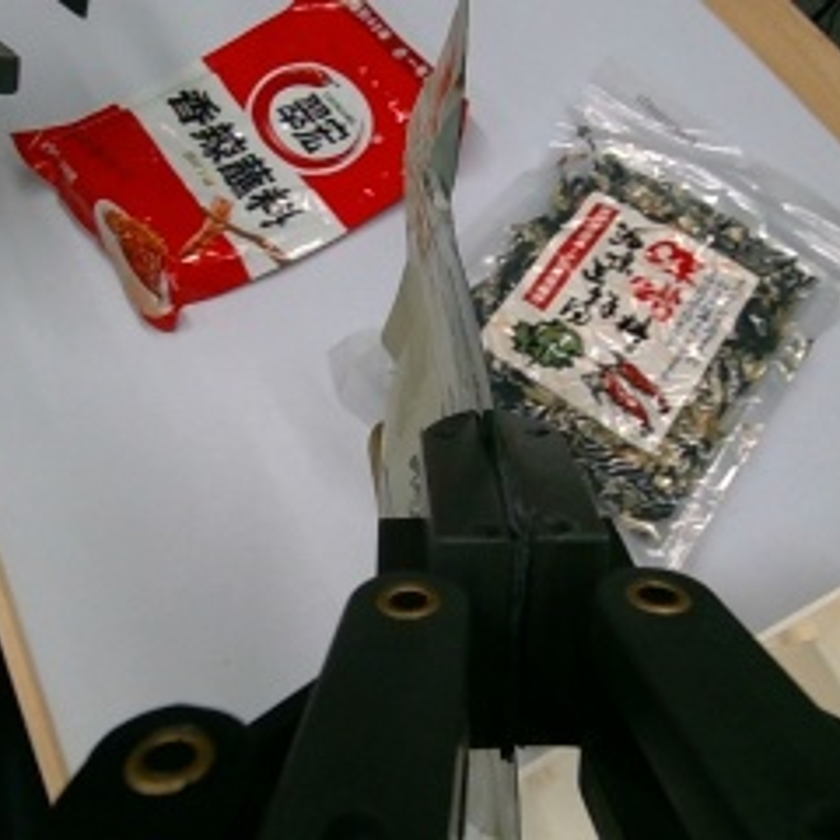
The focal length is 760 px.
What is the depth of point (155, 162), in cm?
40.8
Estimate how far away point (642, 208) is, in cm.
40.5
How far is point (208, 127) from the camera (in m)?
0.432
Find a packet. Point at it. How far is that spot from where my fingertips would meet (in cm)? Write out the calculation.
Where the fingertips would meet: at (479, 479), depth ~ 11.2 cm
Packet: at (232, 166), depth ~ 42.1 cm
Ahead = object depth - fingertip depth = 42.1 - 11.2 = 30.9 cm
Right of the fingertips ~ -11.2 cm
Down from the fingertips ~ -15.1 cm
Straight-line distance = sqrt(ahead**2 + right**2 + down**2) = sqrt(30.9**2 + (-11.2)**2 + (-15.1)**2) = 36.2 cm
